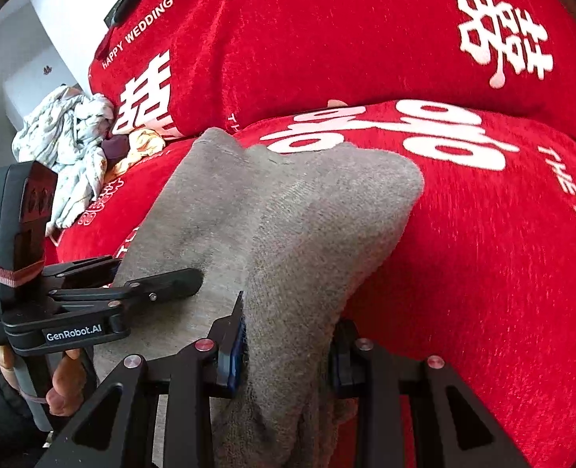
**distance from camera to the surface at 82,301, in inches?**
3.8 in

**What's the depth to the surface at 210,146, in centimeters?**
22.2 cm

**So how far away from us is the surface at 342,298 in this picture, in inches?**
3.5 in

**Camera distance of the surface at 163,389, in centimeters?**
6.3 cm

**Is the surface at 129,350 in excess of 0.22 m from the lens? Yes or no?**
no

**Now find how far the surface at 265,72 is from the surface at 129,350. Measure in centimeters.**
47.3 cm

